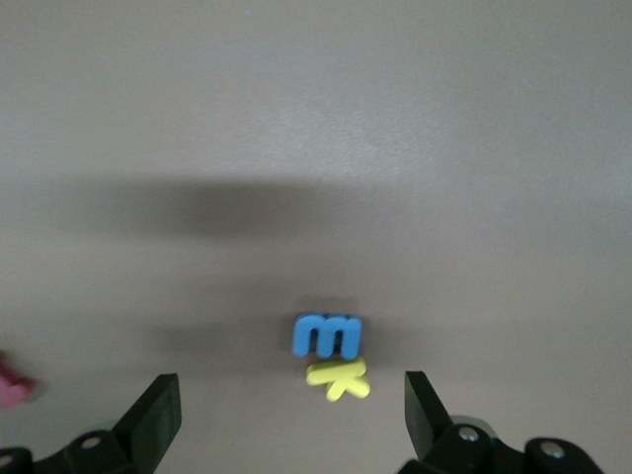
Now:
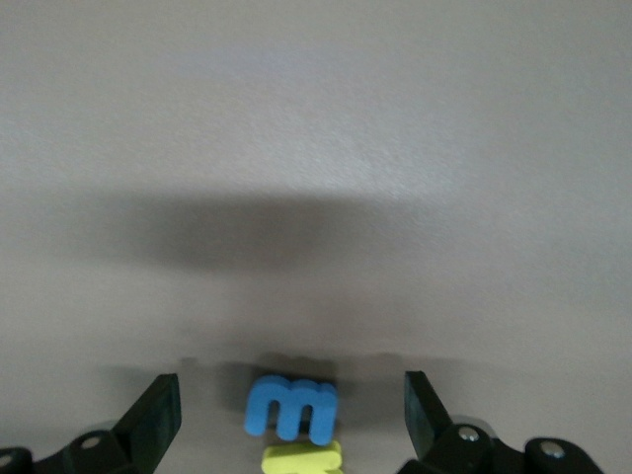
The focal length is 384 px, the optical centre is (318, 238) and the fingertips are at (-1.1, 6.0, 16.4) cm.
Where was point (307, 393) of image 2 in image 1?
[338, 321]
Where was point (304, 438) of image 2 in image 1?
[337, 356]
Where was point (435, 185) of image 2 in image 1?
[425, 161]
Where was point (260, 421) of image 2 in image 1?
[304, 344]
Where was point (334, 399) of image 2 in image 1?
[358, 324]
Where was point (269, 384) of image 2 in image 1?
[309, 317]
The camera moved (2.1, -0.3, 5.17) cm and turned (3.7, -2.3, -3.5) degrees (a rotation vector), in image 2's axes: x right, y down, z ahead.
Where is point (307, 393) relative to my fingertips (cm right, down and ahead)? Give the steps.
Same point in image 1: (338, 321)
Lens distortion: small
Corrected for the turn = (338, 321) rotated by (-3.7, 2.3, 3.5) degrees = (348, 349)
Parallax in y = 349 - 393 = -44 px
Pixels from centre = 349 - 238 = 111 px
Depth = (focal length · move down - pixels from centre · move ahead) / parallax = (384 · (-0.3) - 111 · 5.17) / (-44) = (-115.2 - 573.87) / (-44) = -689.07 / (-44) = 15.7 cm
Right of the camera = (x - centre x) · depth / focal length = (307 - 318) · 15.7 / 384 = -0.4 cm
Down from the camera = (y - centre y) · depth / focal length = (393 - 238) · 15.7 / 384 = 6.3 cm
From the fingertips = (right, down, depth) - fingertips = (-0.4, 6.3, 15.7) - (-1.1, 6.0, 16.4) = (0.7, 0.3, -0.7) cm
Would closing now pinch that exact spot? yes
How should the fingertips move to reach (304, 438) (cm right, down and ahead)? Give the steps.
Same point in image 1: (337, 356)
Lens distortion: small
Corrected for the turn = (337, 356) rotated by (-3.7, 2.3, 3.5) degrees = (345, 385)
Parallax in y = 385 - 438 = -53 px
Pixels from centre = 385 - 238 = 147 px
Depth = (focal length · move down - pixels from centre · move ahead) / parallax = (384 · (-0.3) - 147 · 5.17) / (-53) = (-115.2 - 759.99) / (-53) = -875.19 / (-53) = 16.5 cm
Right of the camera = (x - centre x) · depth / focal length = (304 - 318) · 16.5 / 384 = -0.6 cm
Down from the camera = (y - centre y) · depth / focal length = (438 - 238) · 16.5 / 384 = 8.6 cm
From the fingertips = (right, down, depth) - fingertips = (-0.6, 8.6, 16.5) - (-1.1, 6.0, 16.4) = (0.5, 2.6, 0.1) cm
Would closing now pinch that exact spot? no
